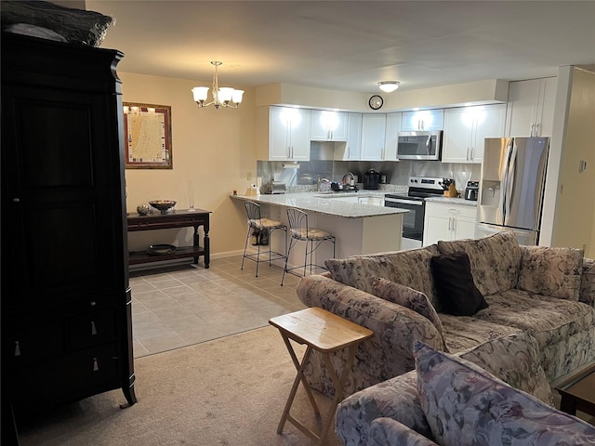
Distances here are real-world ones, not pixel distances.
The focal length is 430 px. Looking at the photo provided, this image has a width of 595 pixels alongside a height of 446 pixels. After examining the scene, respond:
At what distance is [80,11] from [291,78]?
3.46 m

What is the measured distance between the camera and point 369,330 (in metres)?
2.19

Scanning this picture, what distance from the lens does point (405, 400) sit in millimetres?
1334

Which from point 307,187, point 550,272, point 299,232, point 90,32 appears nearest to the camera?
point 90,32

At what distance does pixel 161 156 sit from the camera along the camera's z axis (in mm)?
5684

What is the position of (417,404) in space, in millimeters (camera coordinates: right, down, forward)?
(367, 554, 1325)

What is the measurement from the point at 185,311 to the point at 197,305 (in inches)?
8.0

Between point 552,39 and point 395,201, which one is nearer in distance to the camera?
point 552,39

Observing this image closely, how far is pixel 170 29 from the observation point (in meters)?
3.32

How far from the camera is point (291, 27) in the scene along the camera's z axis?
3.22 meters

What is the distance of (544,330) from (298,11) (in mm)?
2560

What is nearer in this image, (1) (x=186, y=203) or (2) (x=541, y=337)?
(2) (x=541, y=337)

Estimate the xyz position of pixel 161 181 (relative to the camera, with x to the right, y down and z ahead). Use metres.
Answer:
(-1.80, -0.55, 5.74)

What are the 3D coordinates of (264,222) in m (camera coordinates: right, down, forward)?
(-0.41, -0.01, 5.46)

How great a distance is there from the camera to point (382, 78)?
5348 millimetres

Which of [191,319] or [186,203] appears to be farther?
[186,203]

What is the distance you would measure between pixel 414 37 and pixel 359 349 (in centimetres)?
249

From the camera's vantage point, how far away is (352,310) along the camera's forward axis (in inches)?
90.9

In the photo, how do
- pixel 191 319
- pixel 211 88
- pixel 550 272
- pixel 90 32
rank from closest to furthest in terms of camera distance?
pixel 90 32, pixel 550 272, pixel 191 319, pixel 211 88

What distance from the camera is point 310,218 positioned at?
5332 millimetres

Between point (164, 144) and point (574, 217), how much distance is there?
202 inches

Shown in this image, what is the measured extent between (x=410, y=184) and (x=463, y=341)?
504cm

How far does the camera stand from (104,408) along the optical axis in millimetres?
2613
